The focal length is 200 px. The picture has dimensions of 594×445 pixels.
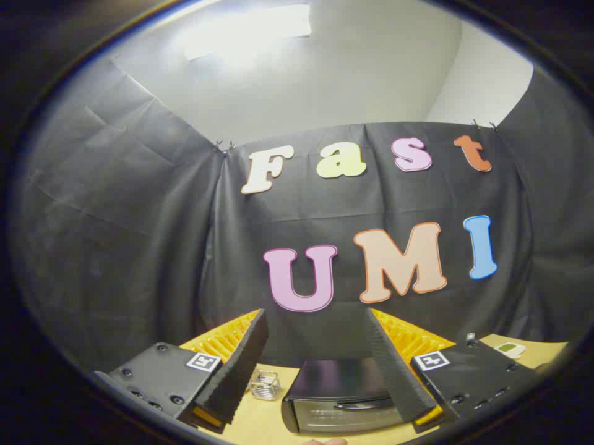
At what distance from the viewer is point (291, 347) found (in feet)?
2.34

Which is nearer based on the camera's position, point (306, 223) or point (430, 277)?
point (430, 277)

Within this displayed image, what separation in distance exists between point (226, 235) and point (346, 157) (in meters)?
0.77

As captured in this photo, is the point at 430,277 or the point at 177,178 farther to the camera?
the point at 177,178

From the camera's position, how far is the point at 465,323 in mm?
524

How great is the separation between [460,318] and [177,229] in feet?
4.47

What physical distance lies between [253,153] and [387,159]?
78.5cm

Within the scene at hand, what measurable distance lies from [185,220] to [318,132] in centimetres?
94.1

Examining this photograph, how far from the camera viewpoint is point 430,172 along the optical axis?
2.684ft

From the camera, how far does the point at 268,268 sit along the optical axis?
34.68 inches

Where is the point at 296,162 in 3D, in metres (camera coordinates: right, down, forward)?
(-0.008, -0.376, 1.062)

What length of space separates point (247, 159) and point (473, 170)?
131.7 cm

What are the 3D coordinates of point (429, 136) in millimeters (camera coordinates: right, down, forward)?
(738, -591, 887)

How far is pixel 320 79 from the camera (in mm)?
1304

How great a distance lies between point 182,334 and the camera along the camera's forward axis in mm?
685

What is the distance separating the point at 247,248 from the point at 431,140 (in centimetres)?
119.9

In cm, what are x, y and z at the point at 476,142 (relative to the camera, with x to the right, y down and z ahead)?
(105.2, -58.7, 76.3)

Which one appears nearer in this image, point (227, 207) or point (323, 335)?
point (323, 335)

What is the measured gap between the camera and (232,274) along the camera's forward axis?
0.92m

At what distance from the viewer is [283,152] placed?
1117 millimetres

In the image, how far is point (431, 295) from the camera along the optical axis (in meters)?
0.63
